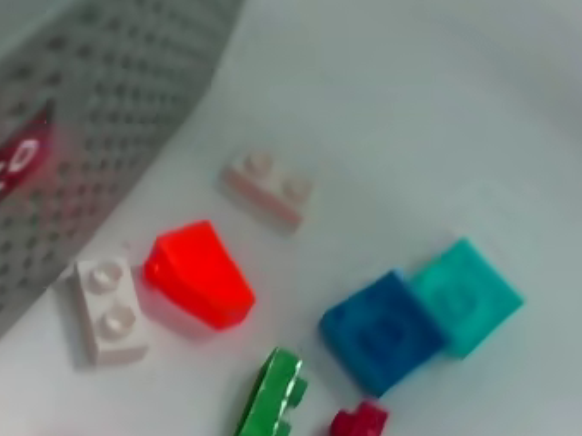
[INFO] closer one (the spot at pixel 533,69, the spot at pixel 440,388): spot at pixel 440,388
[INFO] the spot at pixel 493,388 to the spot at pixel 275,380 straight line (centimeters): 8.1
[INFO] the spot at pixel 182,182/the spot at pixel 31,42 closer to camera: spot at pixel 31,42
[INFO] the spot at pixel 275,380 observed depth (centimeters): 31.1
